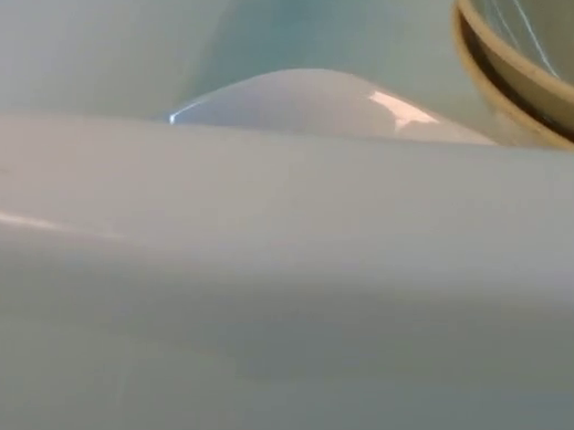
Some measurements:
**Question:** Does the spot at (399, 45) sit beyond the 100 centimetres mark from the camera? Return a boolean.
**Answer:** false

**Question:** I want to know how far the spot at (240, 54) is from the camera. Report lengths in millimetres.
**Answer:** 471 millimetres

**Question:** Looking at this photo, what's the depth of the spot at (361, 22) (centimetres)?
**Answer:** 49.7 centimetres

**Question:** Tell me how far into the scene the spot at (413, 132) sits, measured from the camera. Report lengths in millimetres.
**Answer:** 319 millimetres

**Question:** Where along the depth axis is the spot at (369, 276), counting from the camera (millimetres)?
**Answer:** 132 millimetres

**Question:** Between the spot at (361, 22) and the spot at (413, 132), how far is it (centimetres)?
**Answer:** 19.0 centimetres

